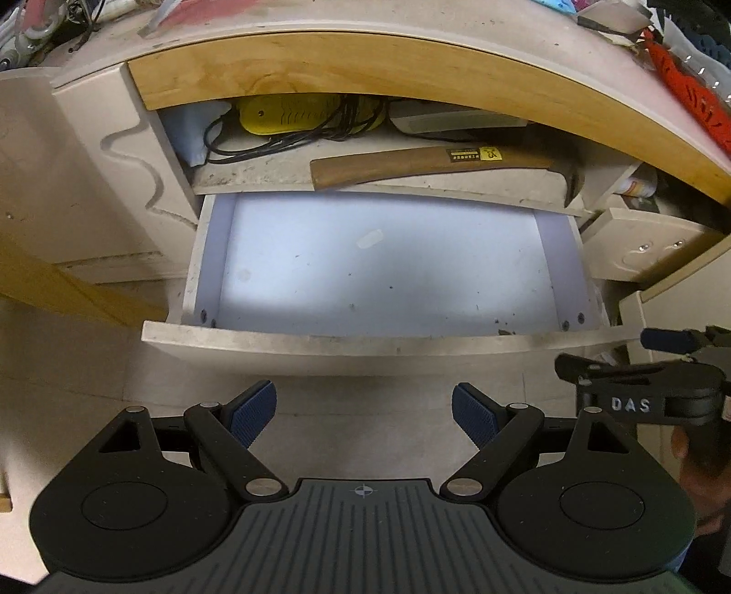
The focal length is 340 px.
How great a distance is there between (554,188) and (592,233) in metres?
0.070

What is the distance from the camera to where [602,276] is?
435 mm

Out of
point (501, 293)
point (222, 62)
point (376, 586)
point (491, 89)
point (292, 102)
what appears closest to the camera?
point (376, 586)

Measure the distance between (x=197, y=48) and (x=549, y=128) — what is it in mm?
391

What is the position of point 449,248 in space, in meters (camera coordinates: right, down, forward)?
(0.101, -0.071, 0.383)

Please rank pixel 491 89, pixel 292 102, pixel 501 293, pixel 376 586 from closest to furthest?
pixel 376 586 < pixel 491 89 < pixel 292 102 < pixel 501 293

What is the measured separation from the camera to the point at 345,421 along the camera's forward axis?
15.89 inches

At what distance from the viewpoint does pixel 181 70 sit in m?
0.151

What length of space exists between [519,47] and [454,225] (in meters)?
0.252

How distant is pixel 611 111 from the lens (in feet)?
0.563

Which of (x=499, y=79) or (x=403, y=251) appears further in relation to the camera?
(x=403, y=251)

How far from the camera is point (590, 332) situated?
261 mm

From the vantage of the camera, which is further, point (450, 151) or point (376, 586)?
point (450, 151)

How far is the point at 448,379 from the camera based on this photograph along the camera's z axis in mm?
430

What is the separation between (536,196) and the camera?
32.1cm

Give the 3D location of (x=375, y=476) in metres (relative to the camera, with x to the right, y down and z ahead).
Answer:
(0.016, 0.205, 0.384)

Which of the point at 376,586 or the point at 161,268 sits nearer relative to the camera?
the point at 376,586

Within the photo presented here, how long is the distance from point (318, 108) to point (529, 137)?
24.4 centimetres

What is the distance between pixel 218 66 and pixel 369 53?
0.092 m

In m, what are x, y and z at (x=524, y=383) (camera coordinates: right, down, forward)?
(0.230, 0.104, 0.438)

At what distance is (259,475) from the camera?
0.064 meters

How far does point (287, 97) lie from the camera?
10.24 inches

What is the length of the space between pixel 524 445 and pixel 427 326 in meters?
0.278
